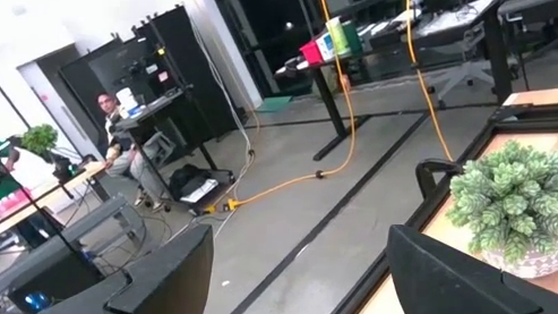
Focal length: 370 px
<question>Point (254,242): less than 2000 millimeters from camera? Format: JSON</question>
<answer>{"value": false}</answer>
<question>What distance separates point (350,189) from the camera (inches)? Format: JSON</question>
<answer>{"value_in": 107.8}</answer>
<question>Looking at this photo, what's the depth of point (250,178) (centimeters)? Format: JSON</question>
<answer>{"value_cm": 379.9}</answer>
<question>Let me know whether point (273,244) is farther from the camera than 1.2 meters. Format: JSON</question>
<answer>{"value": true}</answer>
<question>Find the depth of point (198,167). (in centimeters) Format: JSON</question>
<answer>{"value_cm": 432.7}</answer>
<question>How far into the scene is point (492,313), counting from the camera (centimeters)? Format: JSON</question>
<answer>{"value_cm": 6.1}</answer>
